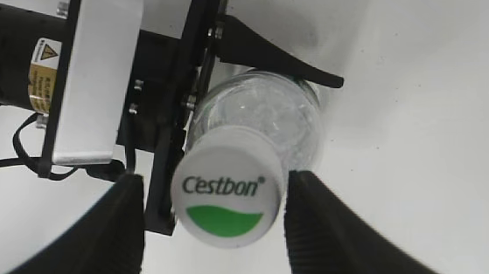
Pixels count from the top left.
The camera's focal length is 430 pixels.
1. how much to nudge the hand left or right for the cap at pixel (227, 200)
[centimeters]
0.3 centimetres right.
